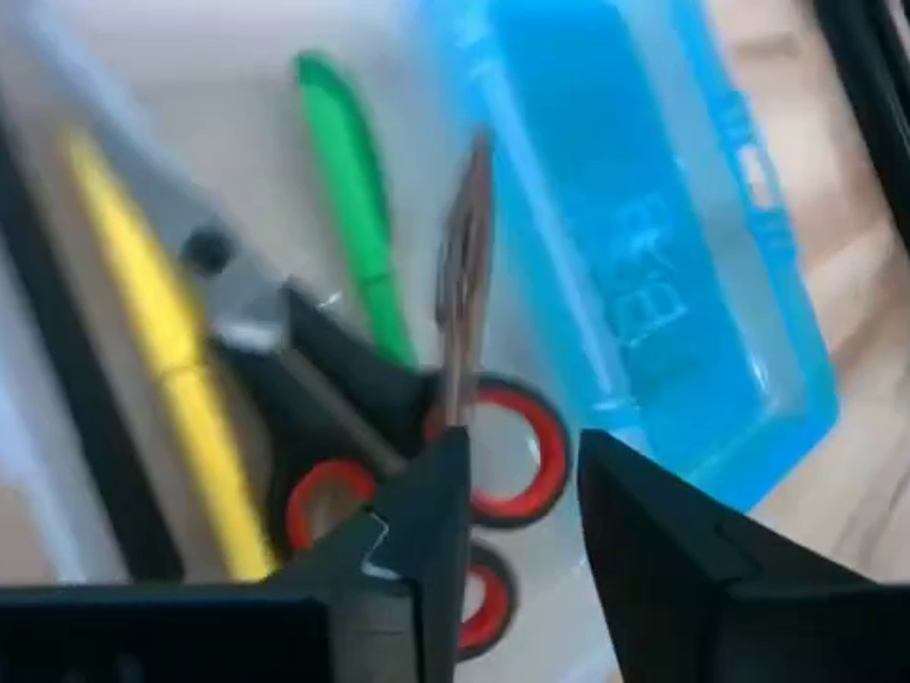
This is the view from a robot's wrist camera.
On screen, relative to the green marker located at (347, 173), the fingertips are lower.
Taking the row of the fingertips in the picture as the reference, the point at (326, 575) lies below it.
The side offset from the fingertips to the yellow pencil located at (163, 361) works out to 83 mm to the left.
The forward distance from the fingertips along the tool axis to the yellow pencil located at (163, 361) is 38 mm.
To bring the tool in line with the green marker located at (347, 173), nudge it left.
